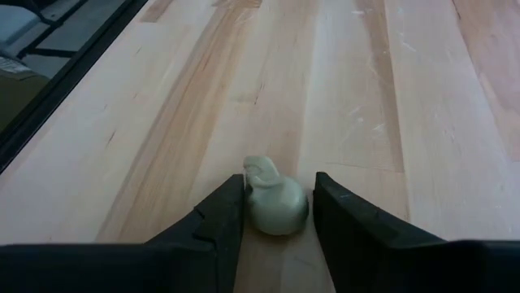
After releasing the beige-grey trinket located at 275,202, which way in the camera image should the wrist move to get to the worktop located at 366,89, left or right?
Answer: Right
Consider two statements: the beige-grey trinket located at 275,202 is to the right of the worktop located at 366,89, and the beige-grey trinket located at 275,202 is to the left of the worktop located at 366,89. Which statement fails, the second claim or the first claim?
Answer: The first claim
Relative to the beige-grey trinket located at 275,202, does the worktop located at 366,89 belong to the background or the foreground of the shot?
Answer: The background
